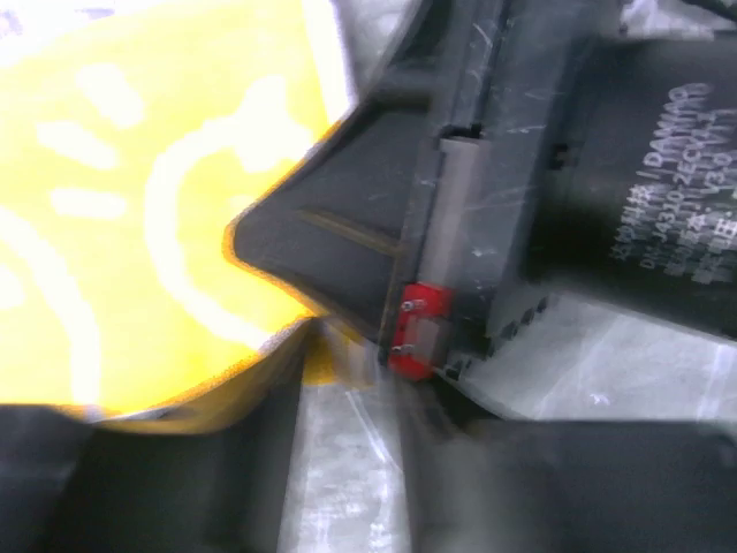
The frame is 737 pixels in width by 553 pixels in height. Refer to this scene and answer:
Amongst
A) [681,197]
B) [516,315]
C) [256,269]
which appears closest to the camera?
[681,197]

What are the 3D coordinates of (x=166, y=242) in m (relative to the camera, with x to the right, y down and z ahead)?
(-0.074, -0.014, 0.166)

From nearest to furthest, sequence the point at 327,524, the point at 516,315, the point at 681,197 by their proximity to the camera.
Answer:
the point at 681,197
the point at 516,315
the point at 327,524

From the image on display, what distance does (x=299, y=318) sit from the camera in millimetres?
166

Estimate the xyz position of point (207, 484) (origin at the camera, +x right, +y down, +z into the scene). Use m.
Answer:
(-0.022, 0.028, 0.061)

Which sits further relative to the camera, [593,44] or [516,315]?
[516,315]

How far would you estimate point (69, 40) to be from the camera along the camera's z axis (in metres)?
0.153

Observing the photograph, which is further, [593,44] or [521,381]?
[521,381]

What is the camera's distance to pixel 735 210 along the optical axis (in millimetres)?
70

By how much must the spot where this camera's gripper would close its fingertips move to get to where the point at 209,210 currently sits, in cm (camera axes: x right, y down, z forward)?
(-5.1, -4.3, 1.3)

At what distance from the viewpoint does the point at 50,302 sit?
17.1cm

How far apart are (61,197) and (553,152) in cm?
16.5

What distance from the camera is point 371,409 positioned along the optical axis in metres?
0.187

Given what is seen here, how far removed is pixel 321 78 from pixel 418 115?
0.196ft

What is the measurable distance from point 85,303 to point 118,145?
6.1 cm

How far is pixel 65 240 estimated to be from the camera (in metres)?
0.165

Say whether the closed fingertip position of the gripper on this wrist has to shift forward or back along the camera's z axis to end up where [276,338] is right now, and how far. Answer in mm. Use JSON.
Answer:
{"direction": "forward", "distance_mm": 27}

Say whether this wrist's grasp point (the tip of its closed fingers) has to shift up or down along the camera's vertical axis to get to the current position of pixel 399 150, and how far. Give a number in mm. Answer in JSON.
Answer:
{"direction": "up", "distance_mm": 50}

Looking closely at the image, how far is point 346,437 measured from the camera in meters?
0.191

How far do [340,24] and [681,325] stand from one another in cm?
13.4

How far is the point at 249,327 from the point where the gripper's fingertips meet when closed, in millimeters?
48

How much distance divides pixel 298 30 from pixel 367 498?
18.8cm

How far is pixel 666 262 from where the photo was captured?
0.078m

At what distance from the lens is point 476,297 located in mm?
86

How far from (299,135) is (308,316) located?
0.065 m

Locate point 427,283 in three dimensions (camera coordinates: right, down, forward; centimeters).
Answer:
(1.2, 0.1, 9.3)

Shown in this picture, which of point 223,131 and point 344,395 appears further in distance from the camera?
point 344,395
